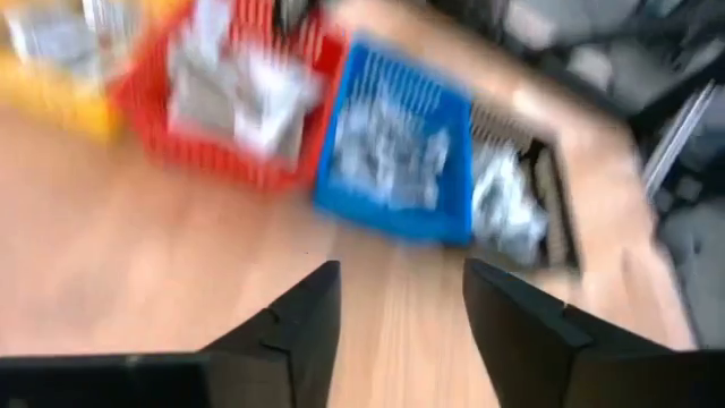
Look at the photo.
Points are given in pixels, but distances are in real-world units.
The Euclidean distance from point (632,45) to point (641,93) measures 12cm.
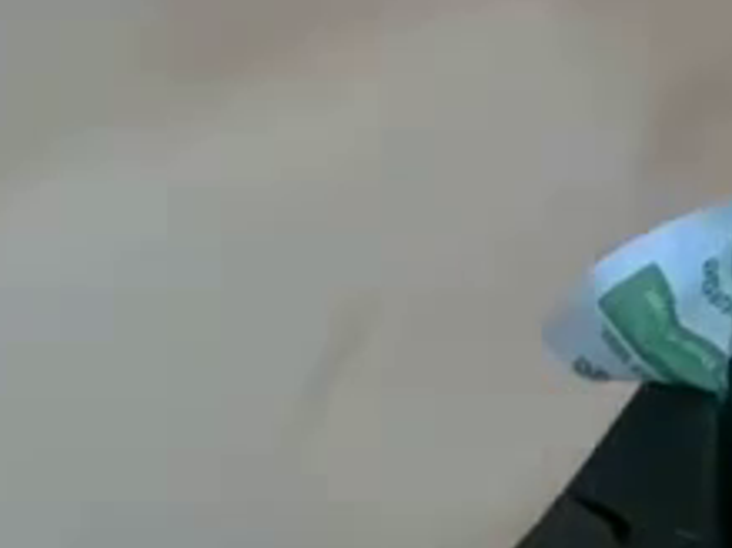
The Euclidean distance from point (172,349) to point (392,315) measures 4cm.
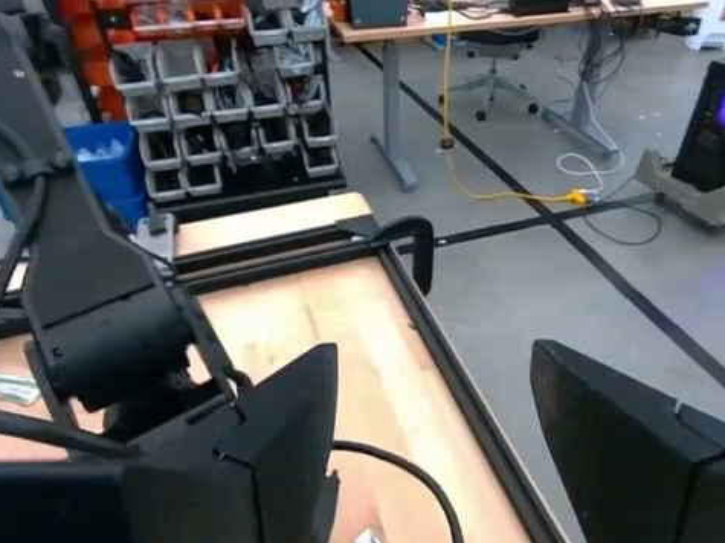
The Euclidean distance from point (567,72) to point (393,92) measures 202cm.
